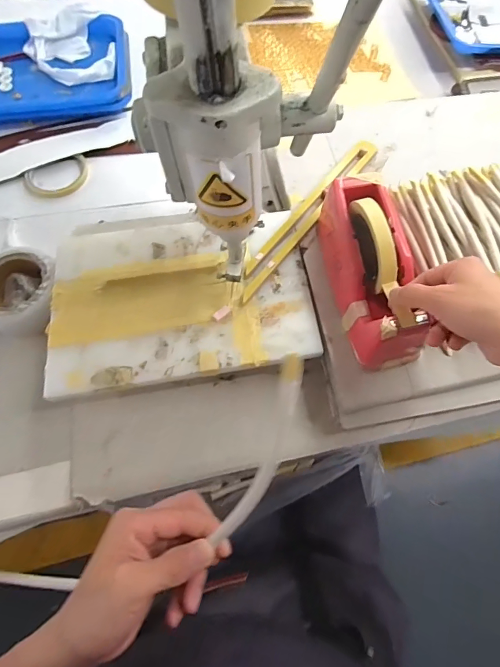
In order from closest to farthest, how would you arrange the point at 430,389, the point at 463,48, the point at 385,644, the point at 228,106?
the point at 228,106 < the point at 430,389 < the point at 385,644 < the point at 463,48

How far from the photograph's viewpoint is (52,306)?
48.4 centimetres

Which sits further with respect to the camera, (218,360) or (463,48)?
(463,48)

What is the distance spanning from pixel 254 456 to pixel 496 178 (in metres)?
0.440

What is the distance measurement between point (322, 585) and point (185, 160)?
1.602 feet

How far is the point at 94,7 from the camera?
689 millimetres

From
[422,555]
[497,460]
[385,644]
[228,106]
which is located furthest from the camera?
[422,555]

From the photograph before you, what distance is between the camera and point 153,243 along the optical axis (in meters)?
0.517

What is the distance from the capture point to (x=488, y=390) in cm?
46.1

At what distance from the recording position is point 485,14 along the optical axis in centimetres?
66.7

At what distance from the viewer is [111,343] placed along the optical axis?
1.566 ft

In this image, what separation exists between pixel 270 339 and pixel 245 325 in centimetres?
3.4

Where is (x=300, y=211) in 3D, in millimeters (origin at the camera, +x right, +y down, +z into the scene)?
(67, -162, 519)

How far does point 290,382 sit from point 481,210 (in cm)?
30.3

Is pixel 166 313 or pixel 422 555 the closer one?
pixel 166 313

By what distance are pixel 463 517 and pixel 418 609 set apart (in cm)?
24.7

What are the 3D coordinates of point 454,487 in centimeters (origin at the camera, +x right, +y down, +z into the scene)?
(54.5, 39.6, 110.3)

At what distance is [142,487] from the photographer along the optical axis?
0.490 metres

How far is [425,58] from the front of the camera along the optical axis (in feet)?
2.276

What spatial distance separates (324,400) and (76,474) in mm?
283

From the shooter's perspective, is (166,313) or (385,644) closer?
(166,313)

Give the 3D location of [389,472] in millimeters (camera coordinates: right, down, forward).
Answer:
(397, 379, 1185)

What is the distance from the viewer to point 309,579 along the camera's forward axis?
1.722 ft
